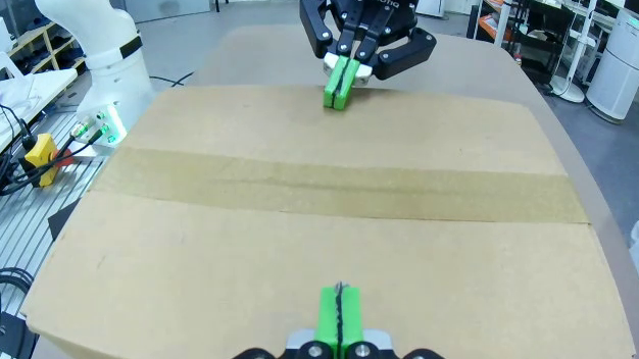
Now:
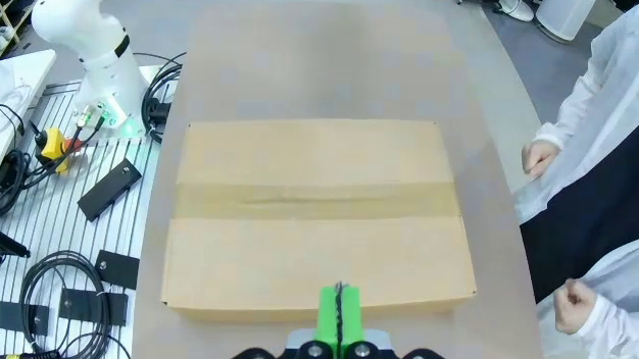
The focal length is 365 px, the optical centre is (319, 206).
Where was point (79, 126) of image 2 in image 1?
[72, 136]
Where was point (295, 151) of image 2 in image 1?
[308, 120]
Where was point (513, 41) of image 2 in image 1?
[568, 121]
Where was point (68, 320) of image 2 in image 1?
[0, 351]
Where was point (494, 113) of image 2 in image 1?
hidden
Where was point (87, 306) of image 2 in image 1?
[20, 339]
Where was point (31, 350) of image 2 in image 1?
out of view
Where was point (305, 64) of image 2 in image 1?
hidden
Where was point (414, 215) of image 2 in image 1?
[516, 218]
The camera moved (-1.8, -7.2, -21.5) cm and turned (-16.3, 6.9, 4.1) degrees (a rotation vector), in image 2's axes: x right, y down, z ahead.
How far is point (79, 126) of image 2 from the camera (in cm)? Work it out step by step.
In image 1: (72, 136)
Lens distortion: too large to triangulate
Depth ≈ 68.0 cm
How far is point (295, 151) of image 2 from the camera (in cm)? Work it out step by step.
In image 1: (308, 120)
Lens distortion: small
Corrected for the turn = (308, 120) rotated by (16.3, -6.9, -4.1) degrees = (248, 0)
Disparity in y = 0 − 151 = -151 px
Pixels from centre = 0 − 206 = -206 px
Depth = (focal length × move down − pixels from centre × move ahead) / disparity = (365 × (-7.2) − (-206) × (-21.5)) / (-151) = (-2628 − 4429) / (-151) = -7057 / (-151) = 46.7 cm
